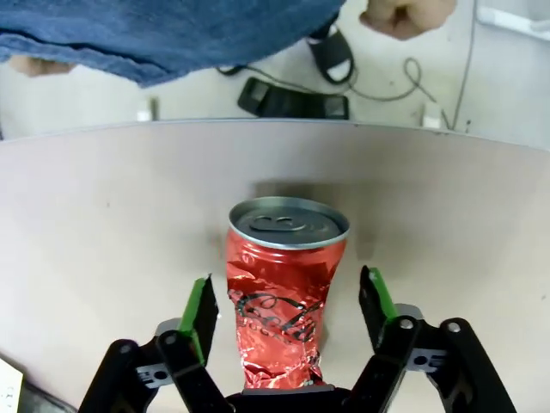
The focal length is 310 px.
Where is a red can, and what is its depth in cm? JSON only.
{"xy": [285, 241], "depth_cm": 11.5}
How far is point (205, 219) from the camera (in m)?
0.172
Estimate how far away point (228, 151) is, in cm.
15.6
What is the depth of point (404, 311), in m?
0.110
